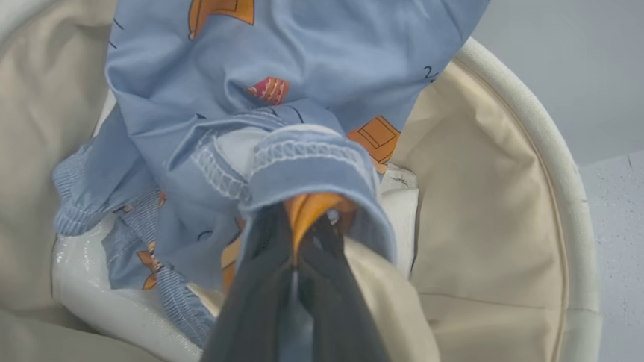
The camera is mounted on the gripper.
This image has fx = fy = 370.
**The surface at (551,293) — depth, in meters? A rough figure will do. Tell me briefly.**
The z-distance from the camera to the surface at (551,293) is 0.19 m.

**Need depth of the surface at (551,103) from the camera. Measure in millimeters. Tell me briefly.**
The surface at (551,103) lies at roughly 261 mm from the camera.

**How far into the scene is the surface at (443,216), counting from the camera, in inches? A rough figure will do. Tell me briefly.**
The surface at (443,216) sits 10 in from the camera.

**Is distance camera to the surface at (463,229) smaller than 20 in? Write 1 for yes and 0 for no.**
1

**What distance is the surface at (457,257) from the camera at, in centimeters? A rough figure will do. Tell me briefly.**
The surface at (457,257) is at a depth of 23 cm.

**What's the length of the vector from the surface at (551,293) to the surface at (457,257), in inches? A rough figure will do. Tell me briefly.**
Measured point to point, the surface at (551,293) and the surface at (457,257) are 2 in apart.

